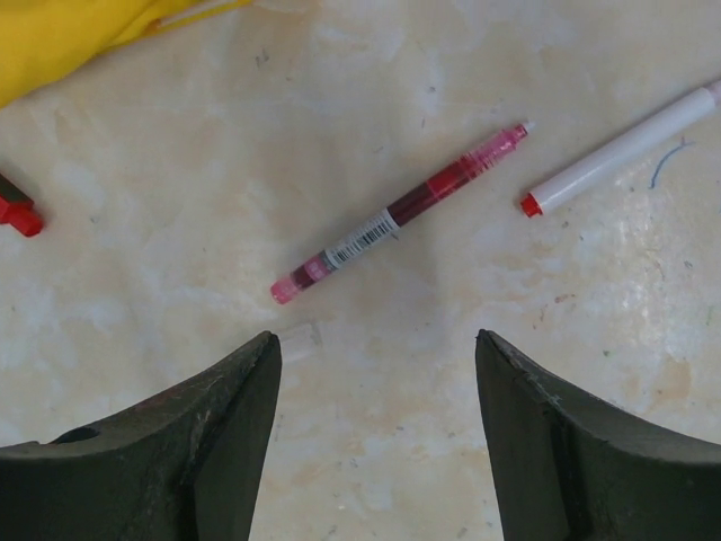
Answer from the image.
> how far is the hand from the small red cap at (x=532, y=207) at the finger tips
Answer in mm. Roughly is fine. Return JSON.
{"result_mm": 77}
